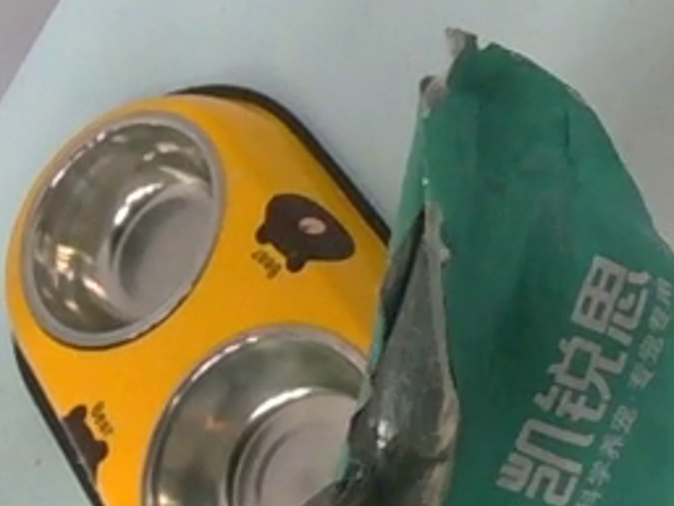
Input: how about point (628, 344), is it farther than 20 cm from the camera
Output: no
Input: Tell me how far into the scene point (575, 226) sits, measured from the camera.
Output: about 15.9 cm
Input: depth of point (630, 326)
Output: about 16.1 cm
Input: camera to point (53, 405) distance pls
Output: about 62.4 cm
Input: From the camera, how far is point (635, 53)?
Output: about 56.5 cm
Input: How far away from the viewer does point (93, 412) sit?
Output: about 60.0 cm
